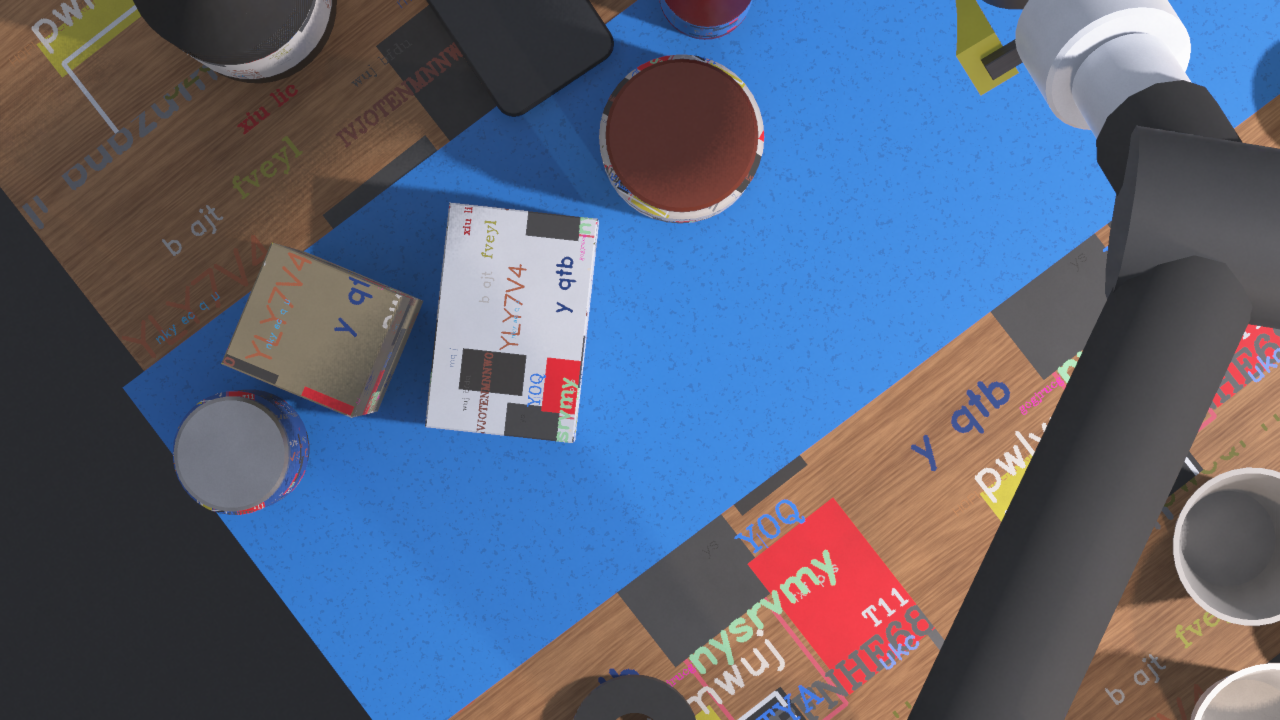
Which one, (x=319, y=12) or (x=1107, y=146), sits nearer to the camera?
(x=1107, y=146)

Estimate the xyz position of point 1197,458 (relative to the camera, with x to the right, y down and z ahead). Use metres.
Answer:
(0.306, 0.054, 2.342)

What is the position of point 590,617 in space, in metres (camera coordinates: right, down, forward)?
(-0.027, 0.141, 2.343)

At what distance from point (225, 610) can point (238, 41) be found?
1156 mm

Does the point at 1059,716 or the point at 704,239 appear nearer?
the point at 1059,716

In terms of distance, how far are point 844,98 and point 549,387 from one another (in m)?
0.235

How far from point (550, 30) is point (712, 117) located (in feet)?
0.452

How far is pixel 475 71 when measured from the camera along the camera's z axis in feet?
7.654

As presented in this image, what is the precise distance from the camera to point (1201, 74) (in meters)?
2.340

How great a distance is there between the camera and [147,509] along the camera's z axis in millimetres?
3199

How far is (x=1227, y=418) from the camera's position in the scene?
7.684 feet

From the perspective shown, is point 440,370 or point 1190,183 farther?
point 440,370

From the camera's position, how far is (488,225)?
89.50 inches

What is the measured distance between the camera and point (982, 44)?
2057mm

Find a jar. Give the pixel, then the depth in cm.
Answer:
[240,451], 222.8 cm

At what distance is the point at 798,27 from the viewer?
2.340 metres

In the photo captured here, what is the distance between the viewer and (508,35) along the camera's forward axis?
2332mm

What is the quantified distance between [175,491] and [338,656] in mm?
879
